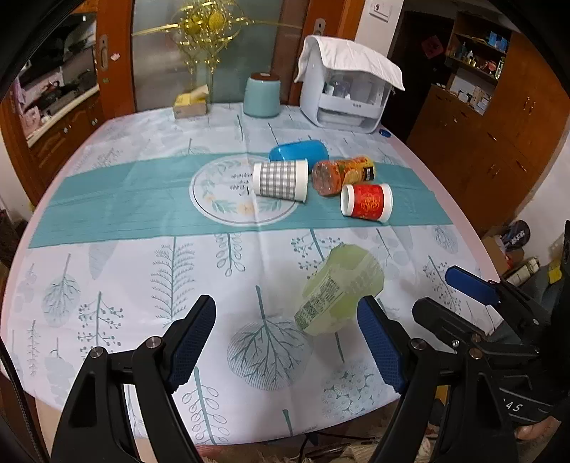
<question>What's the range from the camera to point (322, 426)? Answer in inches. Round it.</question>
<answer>7 in.</answer>
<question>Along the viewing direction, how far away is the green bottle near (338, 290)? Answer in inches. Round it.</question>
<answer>Roughly 7 in from the viewpoint.</answer>
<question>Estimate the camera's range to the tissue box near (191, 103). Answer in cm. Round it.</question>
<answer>That's 52 cm.</answer>
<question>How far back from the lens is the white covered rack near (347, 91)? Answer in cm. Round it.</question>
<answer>Somewhere near 53 cm.</answer>
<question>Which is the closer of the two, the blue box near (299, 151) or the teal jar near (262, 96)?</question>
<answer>The blue box sits closer.</answer>
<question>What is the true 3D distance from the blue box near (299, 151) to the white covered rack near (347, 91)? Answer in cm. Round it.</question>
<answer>36 cm</answer>
